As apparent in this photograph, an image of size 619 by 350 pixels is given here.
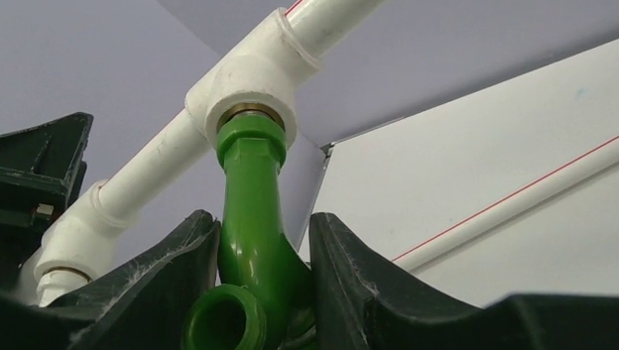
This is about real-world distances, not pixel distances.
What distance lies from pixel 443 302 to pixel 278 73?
125 mm

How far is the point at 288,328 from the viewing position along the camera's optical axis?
0.378 feet

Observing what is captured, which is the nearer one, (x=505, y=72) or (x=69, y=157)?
(x=69, y=157)

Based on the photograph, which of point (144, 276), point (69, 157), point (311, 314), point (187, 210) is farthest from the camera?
point (187, 210)

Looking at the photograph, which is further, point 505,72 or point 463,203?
point 505,72

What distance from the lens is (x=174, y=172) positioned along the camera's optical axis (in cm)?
22.3

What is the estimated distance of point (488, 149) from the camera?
0.605 metres

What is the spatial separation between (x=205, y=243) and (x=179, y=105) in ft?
2.111

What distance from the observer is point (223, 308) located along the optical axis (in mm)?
107

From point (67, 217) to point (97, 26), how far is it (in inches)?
20.23

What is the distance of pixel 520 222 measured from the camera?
509 mm

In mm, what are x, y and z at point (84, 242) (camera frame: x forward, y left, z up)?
(233, 128, -39)

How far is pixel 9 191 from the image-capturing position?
25.0cm

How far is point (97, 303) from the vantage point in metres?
0.067

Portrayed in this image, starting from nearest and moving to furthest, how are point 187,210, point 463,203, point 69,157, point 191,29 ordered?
1. point 69,157
2. point 463,203
3. point 187,210
4. point 191,29

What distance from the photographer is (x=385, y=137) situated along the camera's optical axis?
792mm

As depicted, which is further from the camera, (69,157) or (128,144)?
(128,144)

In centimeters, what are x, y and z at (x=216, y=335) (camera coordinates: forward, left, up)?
(10.6, 2.3, -4.0)

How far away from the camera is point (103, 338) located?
5.9 centimetres

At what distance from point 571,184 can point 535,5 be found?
0.796ft

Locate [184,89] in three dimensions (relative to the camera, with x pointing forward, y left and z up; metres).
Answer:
(0.734, 0.221, 0.150)

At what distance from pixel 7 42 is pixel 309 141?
58.6 centimetres

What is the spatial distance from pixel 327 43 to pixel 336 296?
0.117m
